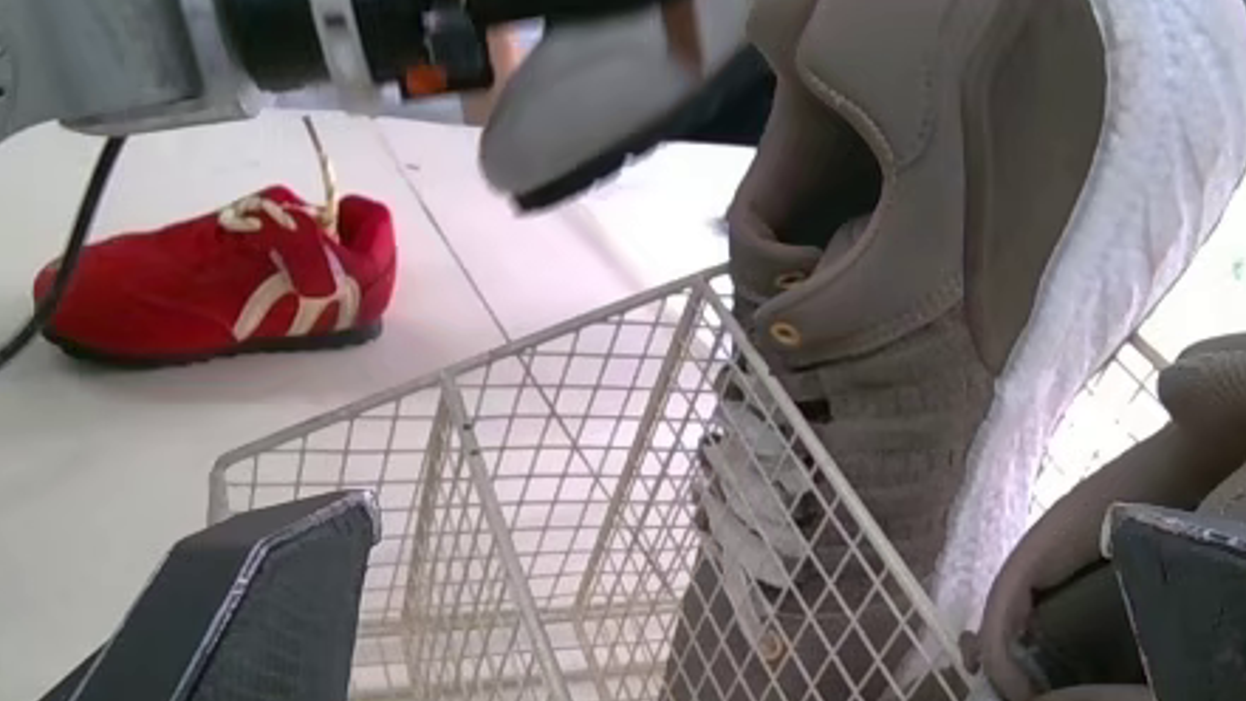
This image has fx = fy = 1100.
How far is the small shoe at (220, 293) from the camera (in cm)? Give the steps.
Real span ≈ 6.4 cm
Opposite edges: (212, 214), (227, 354)
Span in pixels = √((227 - 212)² + (354 - 214)²) = 141 px
Distance from the camera = focal length × real span / span in pixels = 1100 × 6.4 / 141 = 49.9 cm
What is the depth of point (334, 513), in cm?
9.2
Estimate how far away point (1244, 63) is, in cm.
24.4
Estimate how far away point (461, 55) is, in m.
0.297
